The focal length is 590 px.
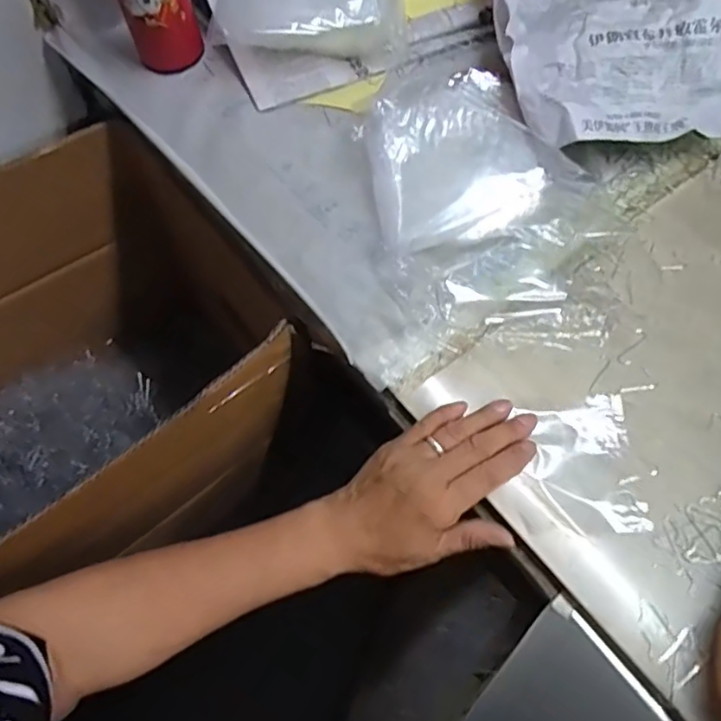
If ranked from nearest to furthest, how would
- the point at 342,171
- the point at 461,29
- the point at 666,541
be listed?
the point at 666,541 < the point at 342,171 < the point at 461,29

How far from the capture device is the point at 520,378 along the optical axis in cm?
44.7

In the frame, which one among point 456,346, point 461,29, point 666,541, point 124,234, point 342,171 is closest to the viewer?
point 666,541

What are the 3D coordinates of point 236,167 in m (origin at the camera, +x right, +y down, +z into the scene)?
(-0.113, -0.176, 0.543)

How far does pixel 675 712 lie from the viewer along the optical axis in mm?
348

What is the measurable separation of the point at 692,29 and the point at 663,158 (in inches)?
4.15

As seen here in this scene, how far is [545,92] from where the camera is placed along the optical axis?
1.647 feet

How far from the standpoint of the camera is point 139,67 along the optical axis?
24.17 inches

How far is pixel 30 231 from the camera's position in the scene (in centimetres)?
64.2

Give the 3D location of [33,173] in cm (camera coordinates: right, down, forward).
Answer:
(-32.9, -18.8, 59.8)

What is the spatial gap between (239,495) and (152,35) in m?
0.480

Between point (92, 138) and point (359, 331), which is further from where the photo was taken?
point (92, 138)

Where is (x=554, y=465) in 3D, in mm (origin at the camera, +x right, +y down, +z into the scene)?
(135, 73, 415)

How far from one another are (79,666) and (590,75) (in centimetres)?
58.5

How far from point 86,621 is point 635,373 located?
413 mm

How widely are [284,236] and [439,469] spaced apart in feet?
0.780

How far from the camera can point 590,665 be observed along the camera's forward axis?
376 mm

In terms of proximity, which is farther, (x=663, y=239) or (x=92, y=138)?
(x=92, y=138)

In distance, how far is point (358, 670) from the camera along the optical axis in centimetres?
56.5

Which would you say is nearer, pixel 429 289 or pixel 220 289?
pixel 429 289

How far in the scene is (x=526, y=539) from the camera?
0.390m

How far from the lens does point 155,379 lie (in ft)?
2.653

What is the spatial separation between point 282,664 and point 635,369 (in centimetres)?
41.0
